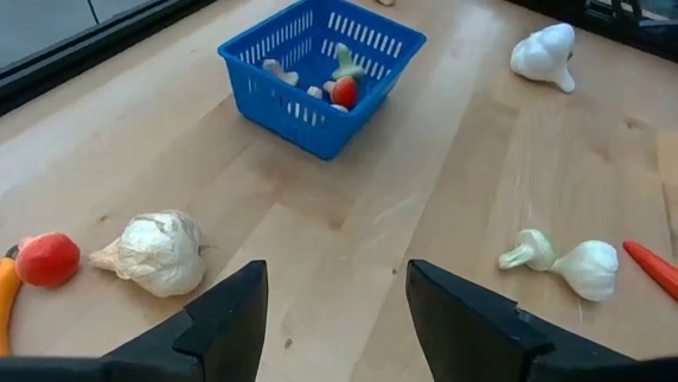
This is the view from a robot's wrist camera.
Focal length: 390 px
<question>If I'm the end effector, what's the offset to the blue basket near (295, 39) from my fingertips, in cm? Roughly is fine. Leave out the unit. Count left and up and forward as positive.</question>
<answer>(2, 9, 29)</answer>
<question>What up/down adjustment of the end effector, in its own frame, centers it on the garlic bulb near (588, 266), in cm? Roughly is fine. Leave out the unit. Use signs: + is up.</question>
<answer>-6</answer>
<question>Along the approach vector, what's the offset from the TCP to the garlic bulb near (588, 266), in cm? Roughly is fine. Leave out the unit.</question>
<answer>12</answer>
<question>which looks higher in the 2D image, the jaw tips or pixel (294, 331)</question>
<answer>the jaw tips</answer>
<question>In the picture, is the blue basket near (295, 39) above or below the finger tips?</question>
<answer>above</answer>
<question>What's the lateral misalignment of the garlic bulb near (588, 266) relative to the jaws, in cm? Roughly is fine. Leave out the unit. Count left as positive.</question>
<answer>-17</answer>
